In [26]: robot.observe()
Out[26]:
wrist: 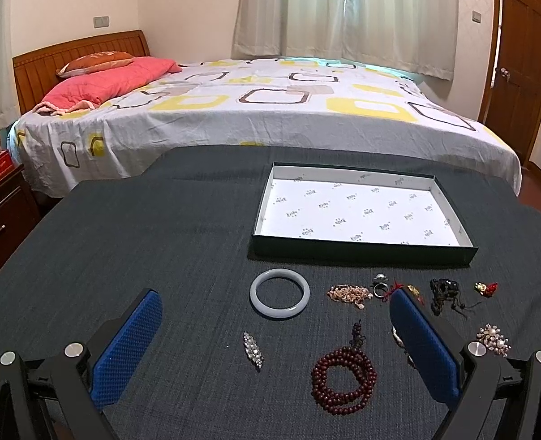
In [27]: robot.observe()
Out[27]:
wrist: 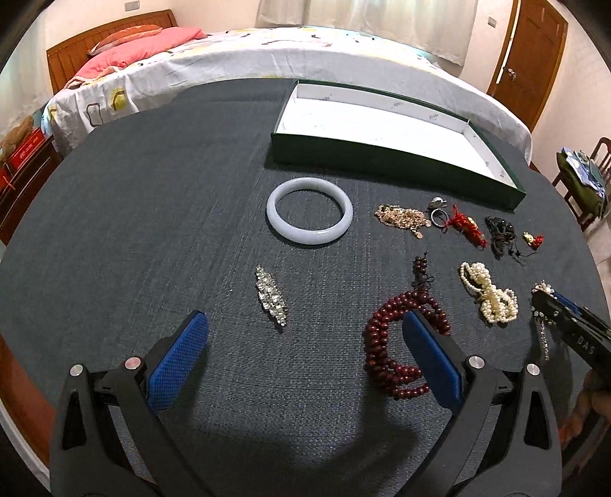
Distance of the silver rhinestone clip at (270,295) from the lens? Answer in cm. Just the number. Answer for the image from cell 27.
14.2
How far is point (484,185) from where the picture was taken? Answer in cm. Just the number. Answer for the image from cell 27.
20.8
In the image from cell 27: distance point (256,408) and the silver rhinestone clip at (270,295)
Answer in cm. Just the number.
7.0
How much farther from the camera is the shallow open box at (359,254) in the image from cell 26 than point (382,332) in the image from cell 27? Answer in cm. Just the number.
21.3
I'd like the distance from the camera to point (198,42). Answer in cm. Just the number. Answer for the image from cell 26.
181.2
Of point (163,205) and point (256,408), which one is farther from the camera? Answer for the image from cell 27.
point (163,205)
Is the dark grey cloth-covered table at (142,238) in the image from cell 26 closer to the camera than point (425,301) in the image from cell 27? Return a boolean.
False
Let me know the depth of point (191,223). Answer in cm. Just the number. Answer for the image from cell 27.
17.7
